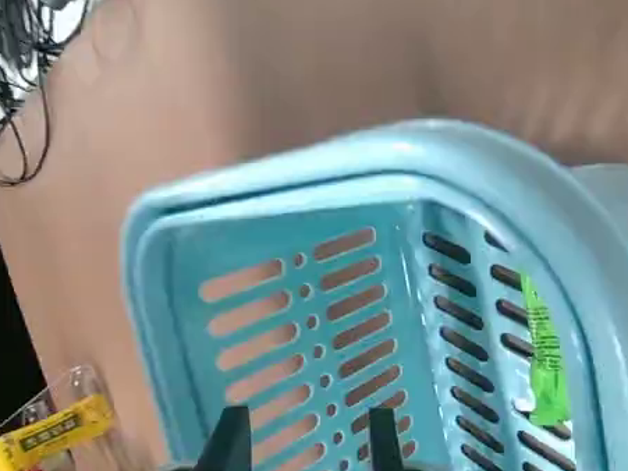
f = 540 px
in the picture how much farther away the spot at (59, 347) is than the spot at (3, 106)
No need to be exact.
The additional distance from the camera to the spot at (59, 347), beyond the spot at (3, 106), is 6 in.

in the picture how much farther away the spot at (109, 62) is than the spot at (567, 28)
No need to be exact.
The additional distance from the camera to the spot at (109, 62), beyond the spot at (567, 28), is 14 in.

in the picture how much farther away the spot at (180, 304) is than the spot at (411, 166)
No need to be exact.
The additional distance from the camera to the spot at (180, 304), beyond the spot at (411, 166), is 6 in.

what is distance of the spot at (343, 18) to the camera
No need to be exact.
In camera coordinates, the spot at (343, 18) has a depth of 14 in.

